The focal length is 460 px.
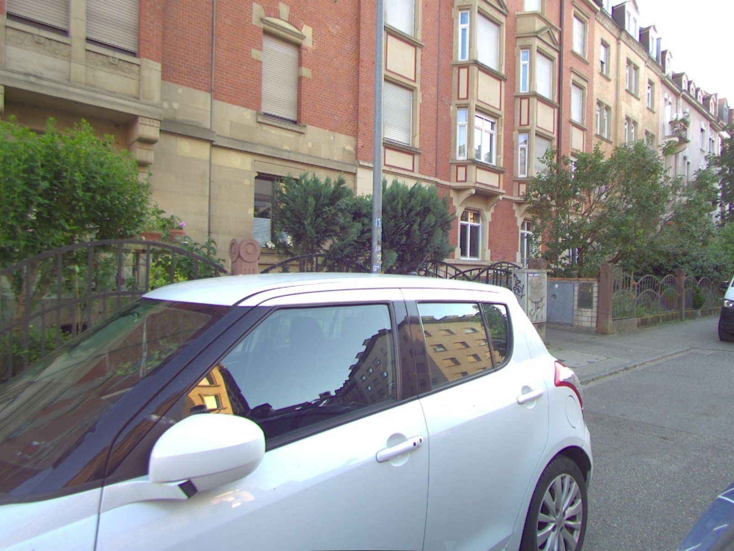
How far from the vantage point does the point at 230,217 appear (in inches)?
444

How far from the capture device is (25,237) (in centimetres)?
385

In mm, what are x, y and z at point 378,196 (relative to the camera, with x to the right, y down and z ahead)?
(155, -1023, 6110)

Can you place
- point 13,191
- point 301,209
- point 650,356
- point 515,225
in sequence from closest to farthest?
1. point 13,191
2. point 301,209
3. point 650,356
4. point 515,225

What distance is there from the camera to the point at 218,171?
11040mm

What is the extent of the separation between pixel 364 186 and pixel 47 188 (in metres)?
10.4

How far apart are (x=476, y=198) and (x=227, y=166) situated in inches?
400

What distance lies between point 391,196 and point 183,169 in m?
5.79

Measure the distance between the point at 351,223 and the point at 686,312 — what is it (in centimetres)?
1492

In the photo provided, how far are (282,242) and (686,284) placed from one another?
17.2 m

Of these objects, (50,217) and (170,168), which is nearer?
(50,217)

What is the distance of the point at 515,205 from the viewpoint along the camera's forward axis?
1963 cm

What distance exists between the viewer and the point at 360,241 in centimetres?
649

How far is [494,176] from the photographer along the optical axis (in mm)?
17538

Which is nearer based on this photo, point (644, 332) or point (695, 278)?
point (644, 332)

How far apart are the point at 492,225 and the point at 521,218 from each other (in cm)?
221

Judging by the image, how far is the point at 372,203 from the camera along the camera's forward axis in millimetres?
6407

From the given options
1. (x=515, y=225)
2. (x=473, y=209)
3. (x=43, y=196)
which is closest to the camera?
(x=43, y=196)

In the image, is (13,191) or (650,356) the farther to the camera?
(650,356)

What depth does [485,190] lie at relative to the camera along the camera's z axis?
17649 mm

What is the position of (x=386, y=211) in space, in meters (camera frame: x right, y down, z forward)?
(0.28, -0.90, 6.68)

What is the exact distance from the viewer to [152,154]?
30.4ft

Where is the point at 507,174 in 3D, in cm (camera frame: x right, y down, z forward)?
(595, -411, 1921)
